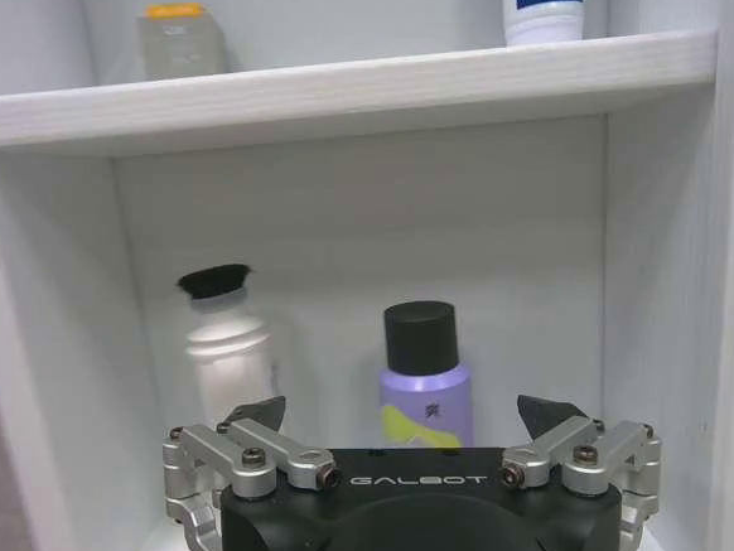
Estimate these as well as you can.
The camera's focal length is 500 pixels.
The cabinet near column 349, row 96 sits 176mm from the camera.
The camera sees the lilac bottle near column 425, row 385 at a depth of 216mm.
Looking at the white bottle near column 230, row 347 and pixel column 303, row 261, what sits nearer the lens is the white bottle near column 230, row 347.
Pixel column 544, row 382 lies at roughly 289mm from the camera.
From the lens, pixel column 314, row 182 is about 269mm away.
